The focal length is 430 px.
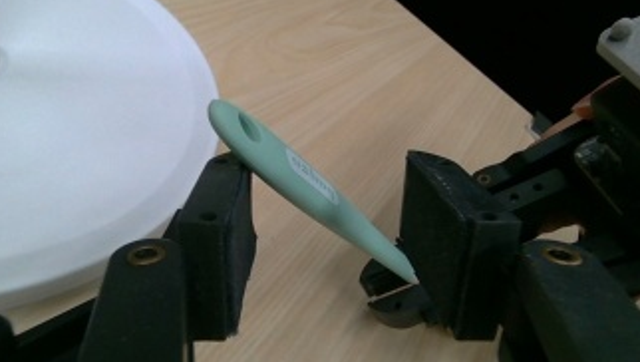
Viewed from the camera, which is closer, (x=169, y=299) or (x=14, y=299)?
(x=169, y=299)

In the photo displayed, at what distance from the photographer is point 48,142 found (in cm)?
16.3

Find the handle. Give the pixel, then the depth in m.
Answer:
(299, 178), 0.109 m

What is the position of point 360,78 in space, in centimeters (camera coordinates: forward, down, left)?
(32.6, -7.7, -3.0)

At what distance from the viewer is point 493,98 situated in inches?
16.74

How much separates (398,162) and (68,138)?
0.192 m

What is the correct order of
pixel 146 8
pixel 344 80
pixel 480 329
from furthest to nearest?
pixel 344 80, pixel 146 8, pixel 480 329

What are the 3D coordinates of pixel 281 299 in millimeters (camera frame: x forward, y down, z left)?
(184, 51, 17)

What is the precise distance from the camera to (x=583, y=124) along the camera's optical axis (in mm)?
182

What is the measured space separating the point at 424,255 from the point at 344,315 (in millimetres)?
105

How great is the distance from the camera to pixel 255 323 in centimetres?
17.1

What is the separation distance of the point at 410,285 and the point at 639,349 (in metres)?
0.125

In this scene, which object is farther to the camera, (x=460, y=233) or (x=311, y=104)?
(x=311, y=104)

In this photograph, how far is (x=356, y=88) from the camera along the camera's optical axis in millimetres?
316

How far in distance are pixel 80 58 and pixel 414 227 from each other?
0.175 metres

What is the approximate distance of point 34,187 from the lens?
0.492 ft

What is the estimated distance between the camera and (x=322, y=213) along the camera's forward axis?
11.4 centimetres

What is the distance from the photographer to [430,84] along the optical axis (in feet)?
1.240
